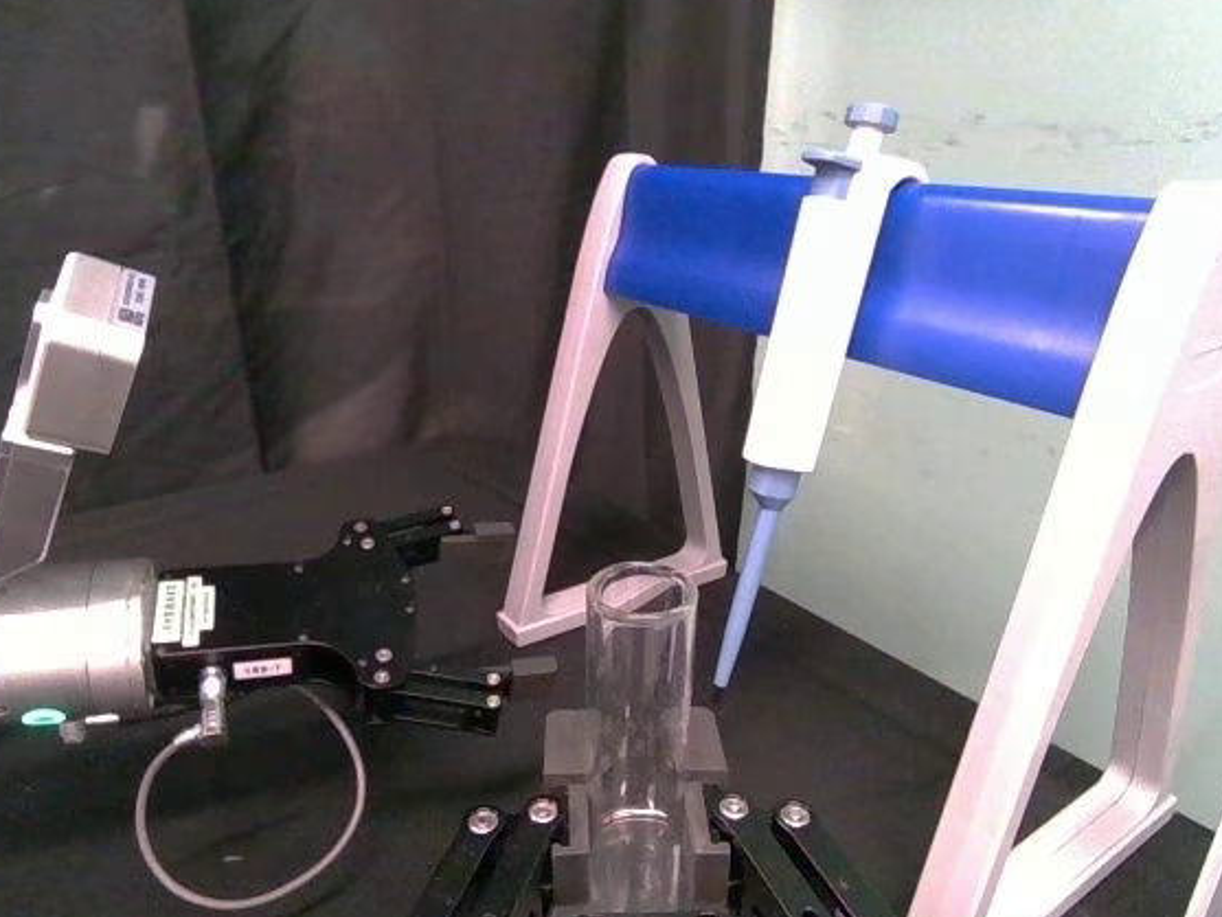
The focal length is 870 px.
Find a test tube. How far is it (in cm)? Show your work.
Pixel: (646, 602)
Endpoints: (599, 736), (687, 738)
Size in pixels = sqrt((687 - 599)^2 + (738 - 736)^2) = 88 px
True size: about 1.5 cm
Depth = focal length * true size / size in pixels = 870 * 1.5 / 88 = 14.8 cm
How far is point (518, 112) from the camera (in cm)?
75.7
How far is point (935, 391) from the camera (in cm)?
78.0
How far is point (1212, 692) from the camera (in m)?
0.651
